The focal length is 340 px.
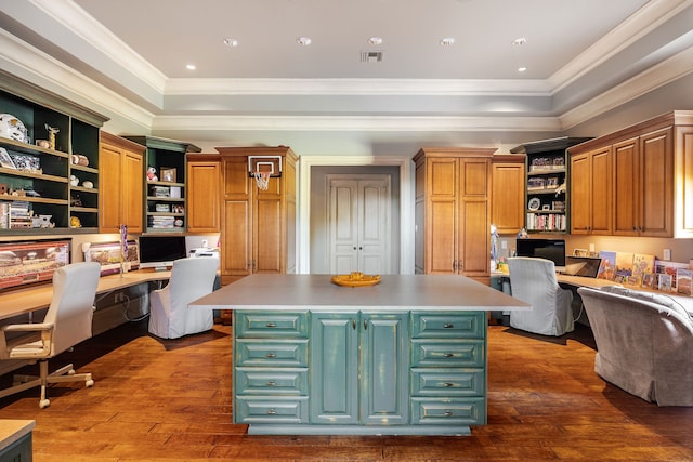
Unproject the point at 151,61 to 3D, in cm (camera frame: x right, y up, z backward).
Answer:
(-240, 209, -412)

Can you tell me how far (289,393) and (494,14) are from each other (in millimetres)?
3752

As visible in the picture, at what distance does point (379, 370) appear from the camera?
2.17 m

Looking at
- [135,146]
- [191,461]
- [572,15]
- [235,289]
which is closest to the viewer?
[191,461]

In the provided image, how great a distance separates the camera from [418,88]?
15.2ft

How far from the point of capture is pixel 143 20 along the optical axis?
330cm

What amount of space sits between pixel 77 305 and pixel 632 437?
4246mm

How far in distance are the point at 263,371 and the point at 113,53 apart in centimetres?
391

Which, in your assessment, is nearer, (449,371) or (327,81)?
(449,371)

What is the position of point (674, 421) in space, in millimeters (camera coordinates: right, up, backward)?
(2376, -1382, -2432)

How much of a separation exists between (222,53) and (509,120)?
13.5ft

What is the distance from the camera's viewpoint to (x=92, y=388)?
9.50 feet

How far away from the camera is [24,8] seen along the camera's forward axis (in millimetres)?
2812

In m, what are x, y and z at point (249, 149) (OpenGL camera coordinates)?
(-1.33, 1.12, -4.61)

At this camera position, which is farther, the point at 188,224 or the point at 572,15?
the point at 188,224

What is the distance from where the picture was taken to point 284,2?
3.06 meters

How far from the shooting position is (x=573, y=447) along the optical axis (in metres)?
2.15

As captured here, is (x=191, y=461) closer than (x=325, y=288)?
Yes

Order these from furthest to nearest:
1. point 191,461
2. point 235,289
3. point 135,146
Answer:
point 135,146
point 235,289
point 191,461

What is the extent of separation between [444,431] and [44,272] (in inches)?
157

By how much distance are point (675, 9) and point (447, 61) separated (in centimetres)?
201

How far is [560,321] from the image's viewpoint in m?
4.17

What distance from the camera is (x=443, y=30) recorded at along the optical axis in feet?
11.4
